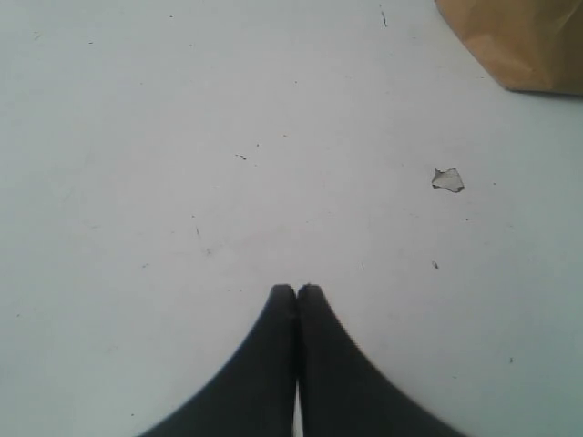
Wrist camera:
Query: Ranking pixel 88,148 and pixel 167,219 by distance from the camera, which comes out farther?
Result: pixel 88,148
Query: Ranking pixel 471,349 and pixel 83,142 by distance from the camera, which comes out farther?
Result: pixel 83,142
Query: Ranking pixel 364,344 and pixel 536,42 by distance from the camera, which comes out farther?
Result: pixel 536,42
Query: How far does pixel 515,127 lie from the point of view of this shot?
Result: 13.0 inches
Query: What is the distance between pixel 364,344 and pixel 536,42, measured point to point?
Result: 10.3 inches
